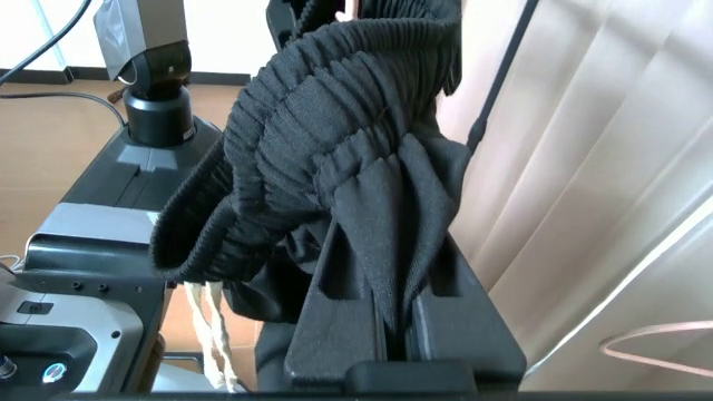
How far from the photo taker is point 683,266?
0.630 metres

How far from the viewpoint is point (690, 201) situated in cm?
60.9

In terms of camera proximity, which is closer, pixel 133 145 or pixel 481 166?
pixel 133 145

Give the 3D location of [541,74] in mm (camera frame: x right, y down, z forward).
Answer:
(468, -320, 888)

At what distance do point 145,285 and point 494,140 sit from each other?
1.007 m

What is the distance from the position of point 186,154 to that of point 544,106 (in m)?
0.834

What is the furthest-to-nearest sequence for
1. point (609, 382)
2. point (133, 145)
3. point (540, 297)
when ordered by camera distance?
point (540, 297) → point (609, 382) → point (133, 145)

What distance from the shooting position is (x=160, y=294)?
39.8 cm

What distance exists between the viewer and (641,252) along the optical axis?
2.301ft

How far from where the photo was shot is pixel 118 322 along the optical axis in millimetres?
357

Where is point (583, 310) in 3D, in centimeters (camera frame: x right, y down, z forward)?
(54.6, 25.8, 85.0)

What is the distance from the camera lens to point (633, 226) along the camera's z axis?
2.330 ft

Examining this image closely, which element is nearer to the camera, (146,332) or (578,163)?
(146,332)

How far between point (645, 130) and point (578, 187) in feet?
0.626

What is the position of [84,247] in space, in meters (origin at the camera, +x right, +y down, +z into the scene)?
(-0.307, 0.052, 0.402)

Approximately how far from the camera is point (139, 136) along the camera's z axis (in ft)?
1.630

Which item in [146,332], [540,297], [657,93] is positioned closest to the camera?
[146,332]

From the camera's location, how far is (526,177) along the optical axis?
3.233 ft

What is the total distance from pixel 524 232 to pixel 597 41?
0.509 m

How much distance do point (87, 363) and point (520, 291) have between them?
1046mm

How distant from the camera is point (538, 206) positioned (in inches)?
37.54

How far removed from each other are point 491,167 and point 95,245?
1.041 meters
